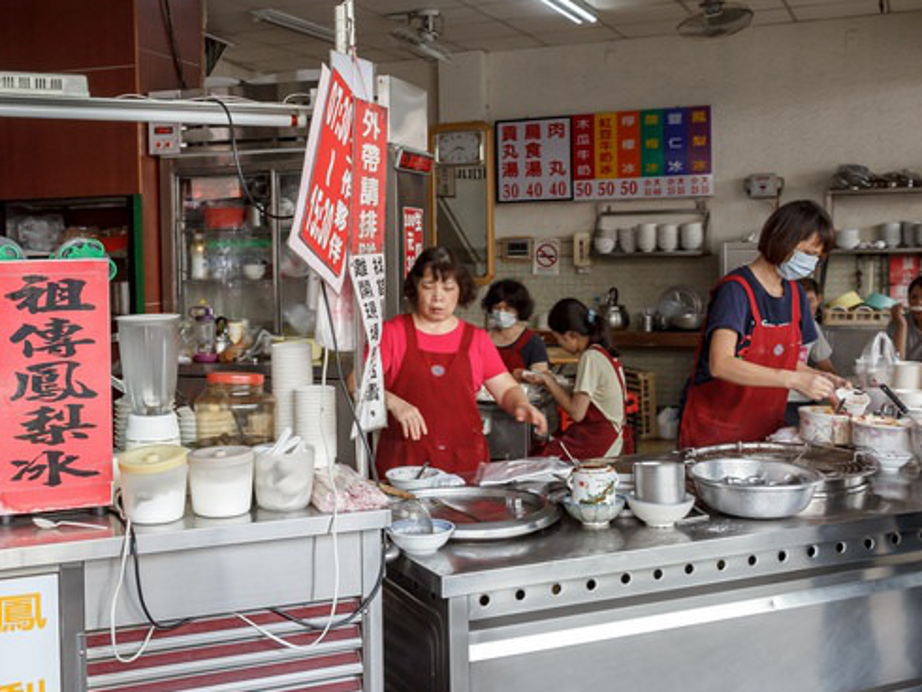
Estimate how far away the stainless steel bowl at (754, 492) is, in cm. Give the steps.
Opposite edges: (688, 475), (821, 483)
Physical span ≈ 36.8 cm
Apparent span = √((821 − 688)² + (483 − 475)²) = 133 px
Focal length ≈ 970 px
Distance from the camera = focal length × physical span ÷ apparent span = 970 × 36.8 ÷ 133 = 268.4 cm
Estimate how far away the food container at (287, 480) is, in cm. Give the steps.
Opposite edges: (294, 438), (294, 512)
Physical span ≈ 17.0 cm
Apparent span = 512 − 438 = 74 px
Distance from the camera = focal length × physical span ÷ apparent span = 970 × 17.0 ÷ 74 = 222.8 cm
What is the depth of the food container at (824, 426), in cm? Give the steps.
Opposite edges: (798, 426), (850, 426)
Physical span ≈ 18.1 cm
Apparent span = 850 − 798 = 52 px
Distance from the camera = focal length × physical span ÷ apparent span = 970 × 18.1 ÷ 52 = 337.6 cm
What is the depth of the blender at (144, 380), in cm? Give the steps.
Opposite edges: (148, 313), (154, 444)
Physical span ≈ 31.4 cm
Apparent span = √((154 − 148)² + (444 − 313)²) = 131 px
Distance from the camera = focal length × physical span ÷ apparent span = 970 × 31.4 ÷ 131 = 232.5 cm
